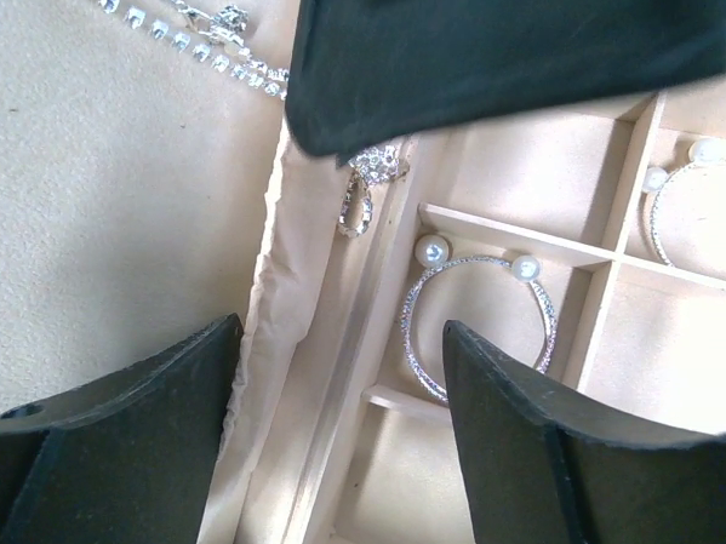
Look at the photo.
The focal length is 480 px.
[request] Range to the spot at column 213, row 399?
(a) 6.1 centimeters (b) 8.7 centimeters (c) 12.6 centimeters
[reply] (c)
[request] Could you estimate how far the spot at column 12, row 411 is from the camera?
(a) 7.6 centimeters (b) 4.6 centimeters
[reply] (a)
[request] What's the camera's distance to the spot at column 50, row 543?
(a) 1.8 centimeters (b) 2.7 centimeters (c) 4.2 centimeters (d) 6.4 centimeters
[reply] (d)
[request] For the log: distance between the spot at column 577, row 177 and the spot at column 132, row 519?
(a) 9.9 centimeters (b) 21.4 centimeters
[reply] (b)
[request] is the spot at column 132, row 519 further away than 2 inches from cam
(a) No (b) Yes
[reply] (b)
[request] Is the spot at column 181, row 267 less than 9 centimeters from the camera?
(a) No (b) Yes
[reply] (a)
